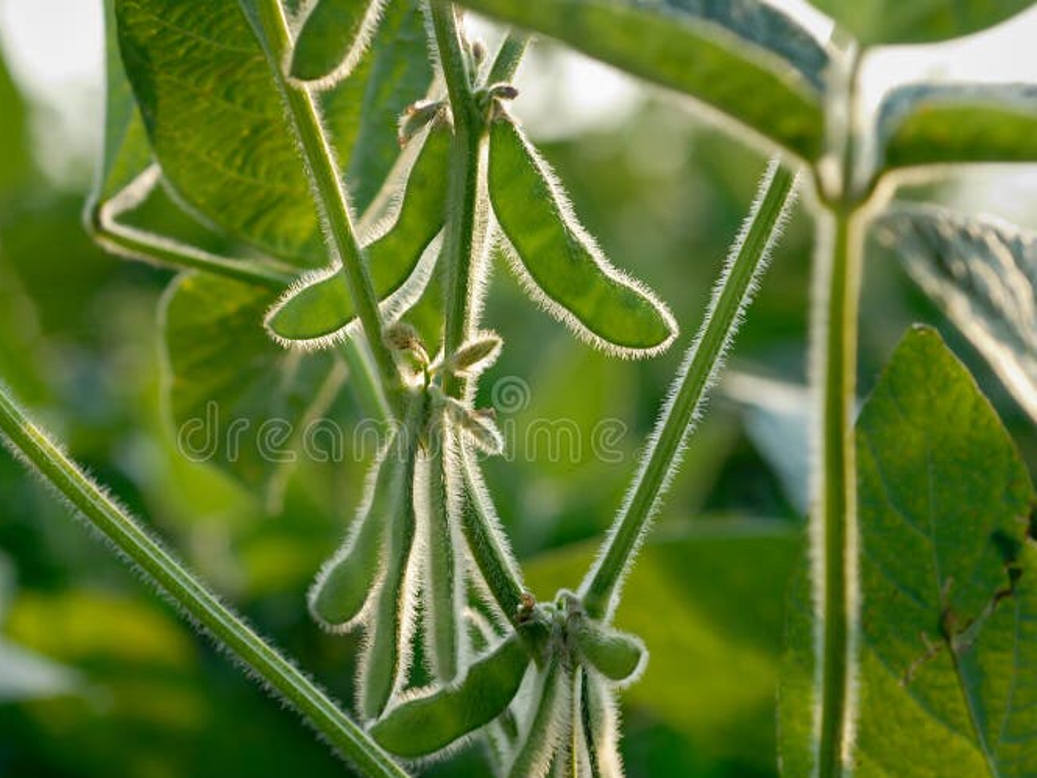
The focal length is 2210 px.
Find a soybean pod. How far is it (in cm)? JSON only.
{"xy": [395, 576], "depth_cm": 28.5}
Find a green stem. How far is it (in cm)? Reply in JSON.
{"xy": [690, 390], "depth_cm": 29.0}
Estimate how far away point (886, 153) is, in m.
0.24
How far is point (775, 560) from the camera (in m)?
0.41
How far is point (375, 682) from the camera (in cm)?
29.2
